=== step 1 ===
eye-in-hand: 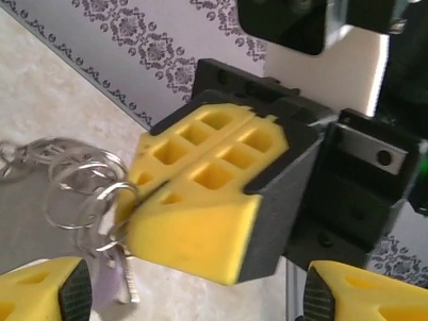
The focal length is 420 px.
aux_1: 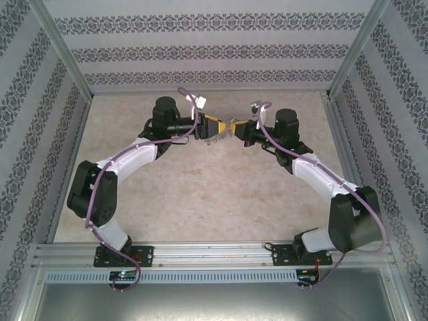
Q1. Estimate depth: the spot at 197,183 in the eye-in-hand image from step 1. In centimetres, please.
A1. The spot at 197,183 in the eye-in-hand image from step 1 appears at a camera distance of 13.0 centimetres.

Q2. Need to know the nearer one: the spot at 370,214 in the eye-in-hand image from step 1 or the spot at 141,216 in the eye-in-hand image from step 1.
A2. In the comparison between the spot at 370,214 in the eye-in-hand image from step 1 and the spot at 141,216 in the eye-in-hand image from step 1, the closer to the camera is the spot at 141,216 in the eye-in-hand image from step 1.

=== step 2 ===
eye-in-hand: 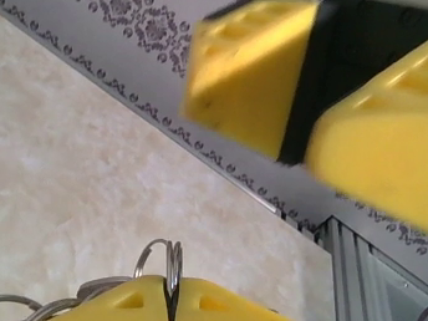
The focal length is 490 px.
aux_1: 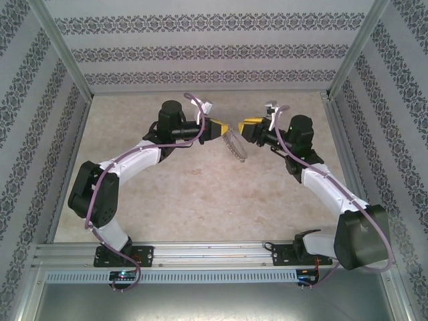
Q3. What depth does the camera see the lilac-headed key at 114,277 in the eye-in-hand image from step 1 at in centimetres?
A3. Judging by eye, the lilac-headed key at 114,277 in the eye-in-hand image from step 1 is 12.6 centimetres from the camera.

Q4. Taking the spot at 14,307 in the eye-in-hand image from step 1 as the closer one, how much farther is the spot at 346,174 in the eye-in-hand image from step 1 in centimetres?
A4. The spot at 346,174 in the eye-in-hand image from step 1 is farther from the camera than the spot at 14,307 in the eye-in-hand image from step 1 by 9.7 centimetres.

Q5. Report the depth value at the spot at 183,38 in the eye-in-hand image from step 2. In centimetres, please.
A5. The spot at 183,38 in the eye-in-hand image from step 2 is at a depth of 65.6 centimetres.

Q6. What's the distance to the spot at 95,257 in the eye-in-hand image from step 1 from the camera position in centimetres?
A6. From where the picture was taken, the spot at 95,257 in the eye-in-hand image from step 1 is about 12.3 centimetres away.

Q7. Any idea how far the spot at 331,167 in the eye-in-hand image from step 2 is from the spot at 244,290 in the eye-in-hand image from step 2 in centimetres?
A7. The real-world distance between the spot at 331,167 in the eye-in-hand image from step 2 and the spot at 244,290 in the eye-in-hand image from step 2 is approximately 43.5 centimetres.

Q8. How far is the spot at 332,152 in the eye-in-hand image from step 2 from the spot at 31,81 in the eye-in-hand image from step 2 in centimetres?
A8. Between the spot at 332,152 in the eye-in-hand image from step 2 and the spot at 31,81 in the eye-in-hand image from step 2, the distance is 49.1 centimetres.

